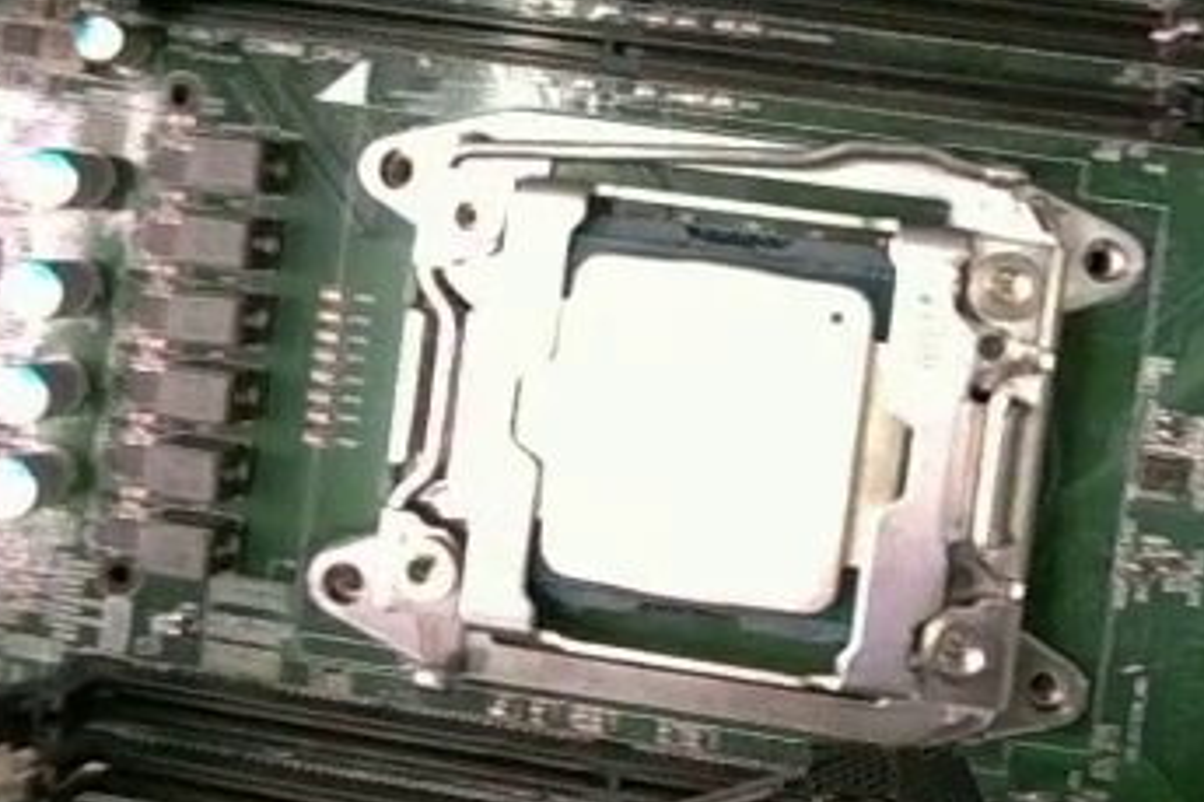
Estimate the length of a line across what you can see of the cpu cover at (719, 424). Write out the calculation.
Real size ≈ 8.1 cm
Edge pixels: (407, 385), (1036, 465)
Size in pixels = √((1036 - 407)² + (465 - 385)²) = 634 px
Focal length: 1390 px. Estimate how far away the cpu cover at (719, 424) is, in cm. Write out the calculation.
Distance = focal length × real size / size in pixels = 1390 × 8.1 / 634 = 17.8 cm
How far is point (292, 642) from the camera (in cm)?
18.6
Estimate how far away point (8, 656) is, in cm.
19.0
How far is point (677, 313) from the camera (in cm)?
17.5
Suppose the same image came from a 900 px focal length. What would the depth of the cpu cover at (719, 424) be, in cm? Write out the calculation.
Distance = focal length × real size / size in pixels = 900 × 8.1 / 634 = 11.5 cm
